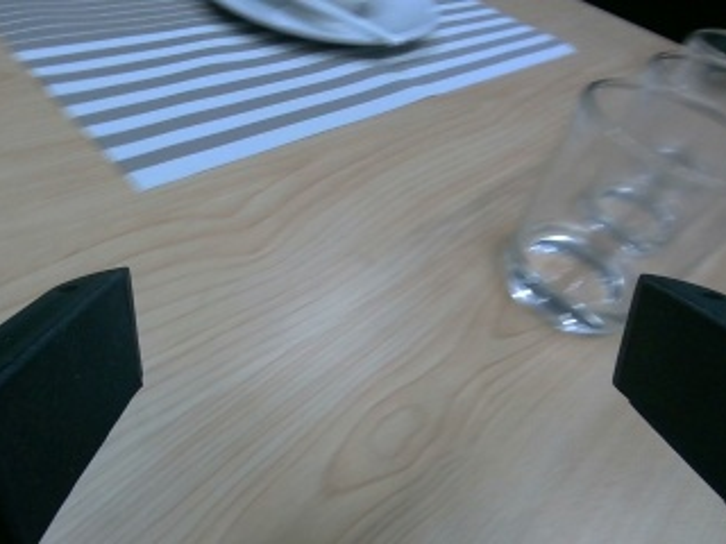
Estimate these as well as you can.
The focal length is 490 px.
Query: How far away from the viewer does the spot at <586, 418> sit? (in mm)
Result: 192
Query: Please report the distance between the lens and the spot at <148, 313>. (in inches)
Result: 7.0
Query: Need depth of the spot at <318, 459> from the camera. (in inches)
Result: 6.2
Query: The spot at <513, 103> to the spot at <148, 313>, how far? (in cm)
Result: 31.1
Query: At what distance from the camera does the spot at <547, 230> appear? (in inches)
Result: 8.3
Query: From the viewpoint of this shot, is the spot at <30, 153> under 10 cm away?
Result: No.
